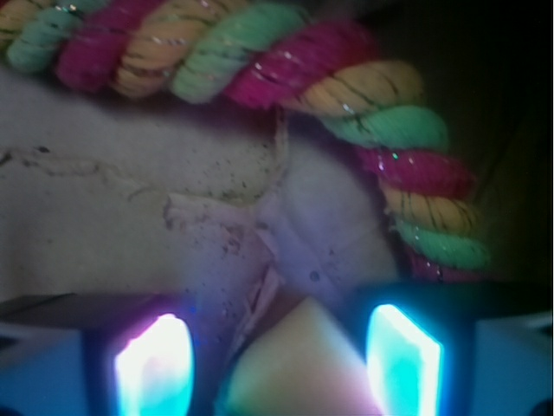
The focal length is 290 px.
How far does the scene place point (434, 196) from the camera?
6.0 centimetres

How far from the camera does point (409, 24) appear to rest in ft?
0.209

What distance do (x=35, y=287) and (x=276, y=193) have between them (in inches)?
2.48

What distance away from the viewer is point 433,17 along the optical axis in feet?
0.211

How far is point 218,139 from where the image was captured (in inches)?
2.61

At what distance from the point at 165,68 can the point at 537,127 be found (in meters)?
0.099

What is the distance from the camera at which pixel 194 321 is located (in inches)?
2.89

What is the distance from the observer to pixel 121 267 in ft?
0.220

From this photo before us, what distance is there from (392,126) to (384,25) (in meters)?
0.029

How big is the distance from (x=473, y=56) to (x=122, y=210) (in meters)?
0.096

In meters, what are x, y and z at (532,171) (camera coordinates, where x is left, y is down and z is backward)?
(-0.079, -0.012, -0.076)

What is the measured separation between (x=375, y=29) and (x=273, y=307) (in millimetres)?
72

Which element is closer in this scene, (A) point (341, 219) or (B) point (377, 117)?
(B) point (377, 117)

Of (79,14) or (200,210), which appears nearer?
(79,14)

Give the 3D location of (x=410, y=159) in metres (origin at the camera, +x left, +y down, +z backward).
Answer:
(-0.029, -0.010, -0.056)

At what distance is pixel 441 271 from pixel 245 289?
1.95 inches

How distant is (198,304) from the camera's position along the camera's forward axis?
73 millimetres

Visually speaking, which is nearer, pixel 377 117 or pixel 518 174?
pixel 377 117

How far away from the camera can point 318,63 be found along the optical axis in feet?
0.152

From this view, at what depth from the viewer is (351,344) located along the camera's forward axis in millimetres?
79

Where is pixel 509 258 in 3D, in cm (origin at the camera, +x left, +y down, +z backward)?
(-7.5, 1.4, -8.1)
